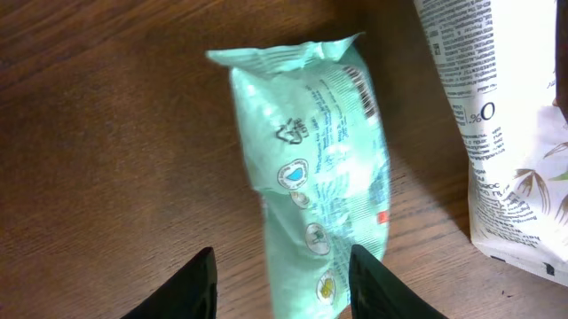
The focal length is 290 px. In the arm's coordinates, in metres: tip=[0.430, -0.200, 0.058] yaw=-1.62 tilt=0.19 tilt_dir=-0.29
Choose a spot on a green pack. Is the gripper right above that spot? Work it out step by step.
Green pack: at (314, 147)
Going straight down, the gripper lands at: (280, 232)
Error right in the image ~ 0.011 m
Error up in the image ~ 0.035 m
Image right, in the arm's axes = (cos(yaw), sin(yaw)) = (cos(-1.62), sin(-1.62)) = (-0.049, -0.999)
Image up, in the arm's axes = (-sin(yaw), cos(yaw)) = (0.999, -0.049)
Move = error right * image right + error up * image up = 0.011 * (-0.049, -0.999) + 0.035 * (0.999, -0.049) = (0.034, -0.013) m
Goal = tip + move = (0.430, -0.200) + (0.034, -0.013) = (0.464, -0.213) m
Length of the move = sqrt(0.034**2 + (-0.013)**2) = 0.036 m
Lined up (within 0.02 m)? 0.036 >= 0.02, so no
